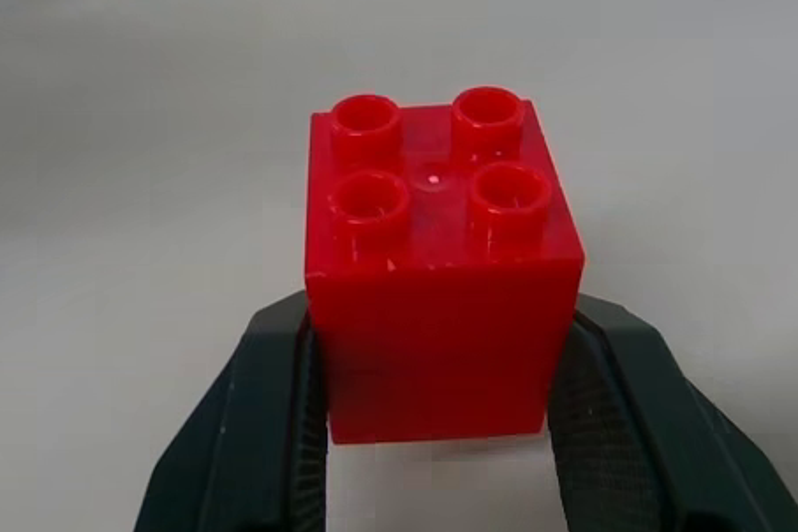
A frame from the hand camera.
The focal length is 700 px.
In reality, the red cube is 0.030 m wide.
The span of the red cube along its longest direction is 0.045 m.
